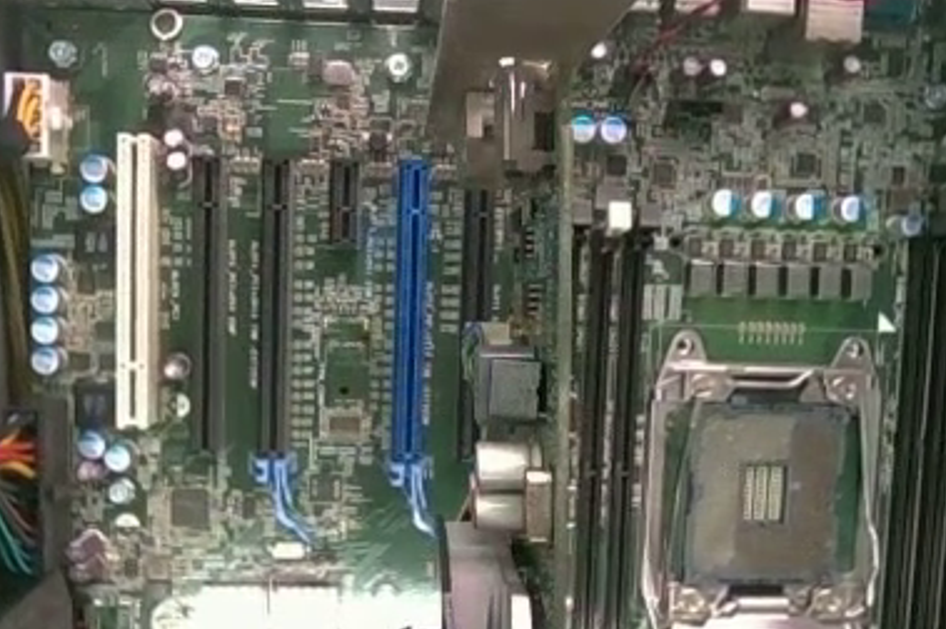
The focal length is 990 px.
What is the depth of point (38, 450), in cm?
27.9
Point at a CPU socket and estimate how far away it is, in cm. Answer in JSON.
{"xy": [760, 535], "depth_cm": 31.8}
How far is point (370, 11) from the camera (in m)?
0.290
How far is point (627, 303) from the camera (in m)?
0.307
